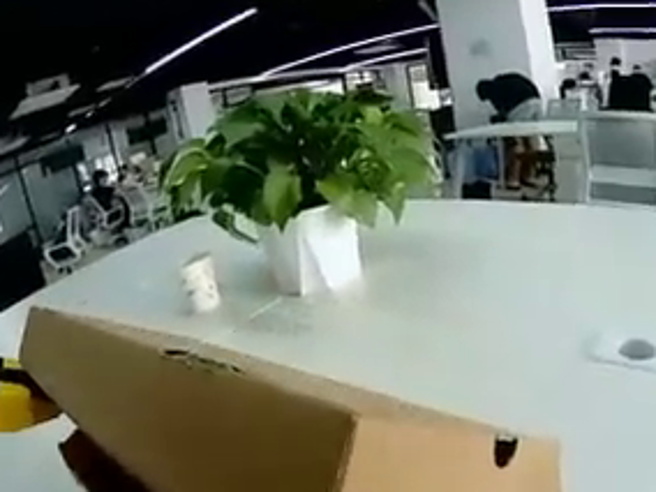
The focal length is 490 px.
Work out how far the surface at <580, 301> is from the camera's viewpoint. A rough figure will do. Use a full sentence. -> Relative to the camera, the surface at <580, 301> sits at a depth of 52 cm.
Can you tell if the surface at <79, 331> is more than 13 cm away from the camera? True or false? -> True
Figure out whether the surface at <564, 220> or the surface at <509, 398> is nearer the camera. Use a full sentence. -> Of the surface at <564, 220> and the surface at <509, 398>, the one nearer the lens is the surface at <509, 398>.
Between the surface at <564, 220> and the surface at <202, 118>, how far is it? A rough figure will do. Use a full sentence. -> The distance from the surface at <202, 118> to the surface at <564, 220> is 636 cm.
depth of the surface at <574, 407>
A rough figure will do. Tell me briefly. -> The surface at <574, 407> is at a depth of 34 cm.
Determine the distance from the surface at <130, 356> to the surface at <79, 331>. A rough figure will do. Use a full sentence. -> As the crow flies, the surface at <130, 356> to the surface at <79, 331> is 6 cm.
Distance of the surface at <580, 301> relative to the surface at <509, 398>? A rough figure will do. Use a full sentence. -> The 3D distance between the surface at <509, 398> and the surface at <580, 301> comes to 22 cm.
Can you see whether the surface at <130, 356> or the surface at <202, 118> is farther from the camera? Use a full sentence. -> From the camera's viewpoint, the farther of the surface at <130, 356> and the surface at <202, 118> is the surface at <202, 118>.
